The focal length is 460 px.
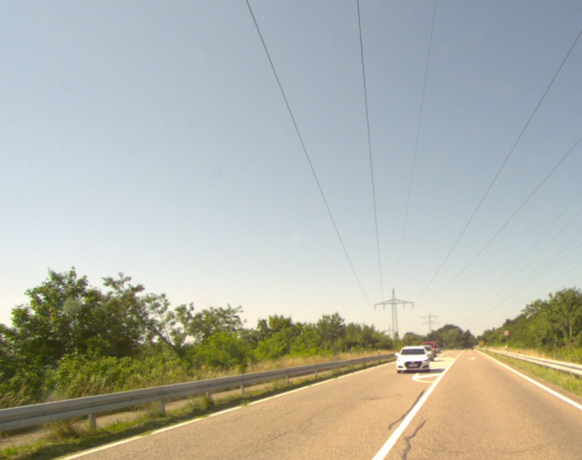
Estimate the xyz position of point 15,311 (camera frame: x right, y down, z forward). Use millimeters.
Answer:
(-12570, 4332, 26946)

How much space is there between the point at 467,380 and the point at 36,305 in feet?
72.4

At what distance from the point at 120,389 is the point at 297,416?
7110mm

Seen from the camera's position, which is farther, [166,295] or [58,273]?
[166,295]

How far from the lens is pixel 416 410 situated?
34.5ft

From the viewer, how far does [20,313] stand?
26.6 meters

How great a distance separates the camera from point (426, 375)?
21820 millimetres

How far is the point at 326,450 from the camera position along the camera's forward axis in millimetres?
7072

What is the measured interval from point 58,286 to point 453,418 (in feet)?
76.1

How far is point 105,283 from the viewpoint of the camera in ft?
98.6

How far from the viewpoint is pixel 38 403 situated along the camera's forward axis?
13.4 meters

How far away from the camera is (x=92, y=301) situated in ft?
93.0

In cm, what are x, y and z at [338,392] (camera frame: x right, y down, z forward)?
(155, 562, 1594)

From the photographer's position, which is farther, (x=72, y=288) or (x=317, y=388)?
(x=72, y=288)

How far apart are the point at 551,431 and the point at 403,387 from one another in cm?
1012

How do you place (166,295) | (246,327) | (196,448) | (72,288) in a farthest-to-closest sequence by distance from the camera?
1. (246,327)
2. (166,295)
3. (72,288)
4. (196,448)

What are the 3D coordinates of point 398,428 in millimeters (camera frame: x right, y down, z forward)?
(1964, 3786, 8336)

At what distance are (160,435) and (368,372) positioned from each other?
18288mm

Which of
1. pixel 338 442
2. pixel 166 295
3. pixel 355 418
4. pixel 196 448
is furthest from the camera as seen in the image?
pixel 166 295

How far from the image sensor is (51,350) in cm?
2603

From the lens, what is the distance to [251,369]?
24.9 metres

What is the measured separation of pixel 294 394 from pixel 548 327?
31.9 m

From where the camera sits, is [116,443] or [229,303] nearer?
[116,443]
